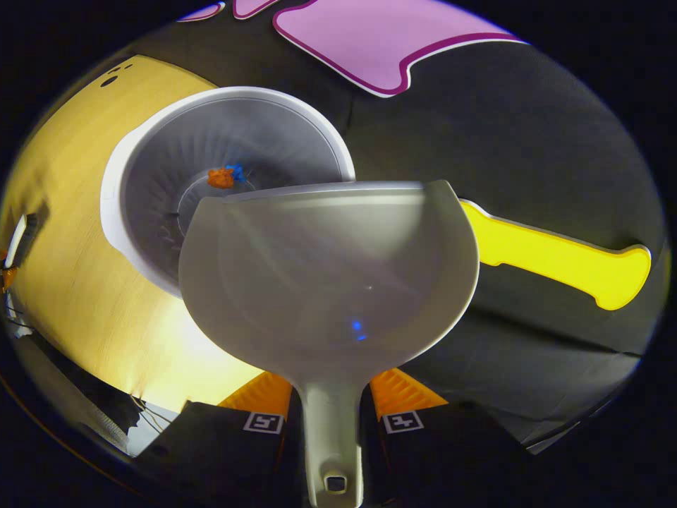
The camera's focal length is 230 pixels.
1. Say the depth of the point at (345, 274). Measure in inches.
Roughly 6.8 inches.
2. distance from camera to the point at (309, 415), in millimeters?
Roughly 75 millimeters.
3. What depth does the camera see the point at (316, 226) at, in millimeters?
Roughly 174 millimeters.
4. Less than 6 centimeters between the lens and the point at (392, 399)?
No.
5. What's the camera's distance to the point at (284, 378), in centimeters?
Roughly 9.8 centimeters.
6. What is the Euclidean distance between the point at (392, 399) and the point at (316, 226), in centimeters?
Roughly 14.4 centimeters.
